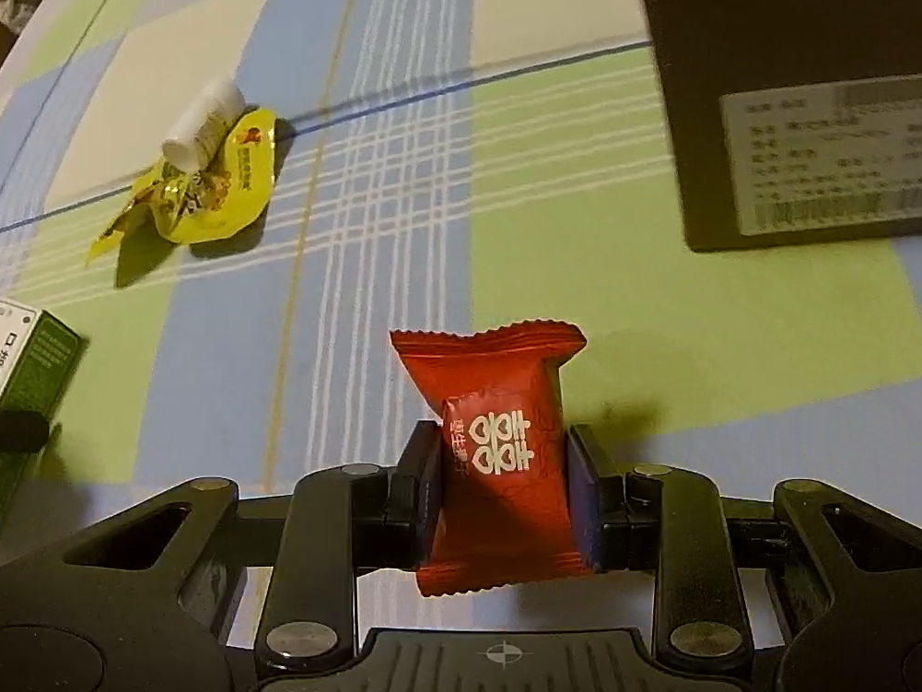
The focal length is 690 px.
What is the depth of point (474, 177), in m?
0.276
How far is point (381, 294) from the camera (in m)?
0.258
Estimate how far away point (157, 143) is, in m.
0.364
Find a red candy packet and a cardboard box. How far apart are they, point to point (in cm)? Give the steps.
Red candy packet: at (492, 388), depth ~ 14.1 cm
Cardboard box: at (891, 80), depth ~ 14.8 cm
Difference across the image ~ 12.2 cm
Depth difference = 14.8 - 14.1 = 0.7 cm
Straight-line distance = sqrt(difference across the image**2 + depth difference**2) = sqrt(12.2**2 + 0.7**2) = 12.2 cm
